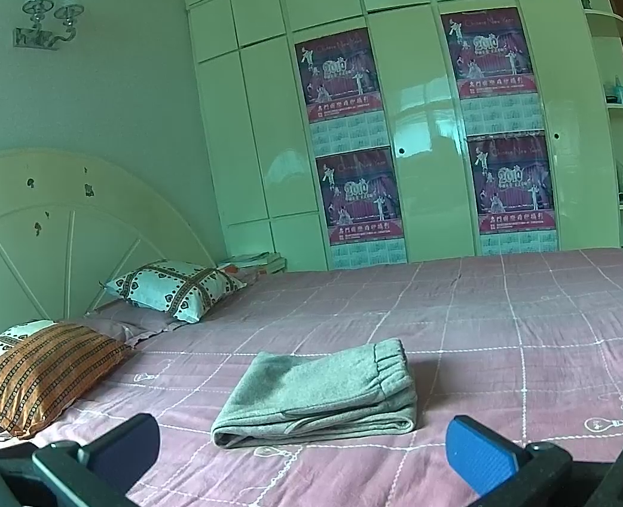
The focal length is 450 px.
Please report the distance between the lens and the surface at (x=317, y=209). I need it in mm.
About 2351 millimetres from the camera.
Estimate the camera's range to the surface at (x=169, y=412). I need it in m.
Roughly 0.754 metres from the viewpoint.
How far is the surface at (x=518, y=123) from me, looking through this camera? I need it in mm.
About 1940 millimetres from the camera.
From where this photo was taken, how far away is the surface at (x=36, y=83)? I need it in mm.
It's roughly 1401 millimetres from the lens.
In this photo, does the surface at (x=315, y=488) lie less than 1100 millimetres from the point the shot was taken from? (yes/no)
yes
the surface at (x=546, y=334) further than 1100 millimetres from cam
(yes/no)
no
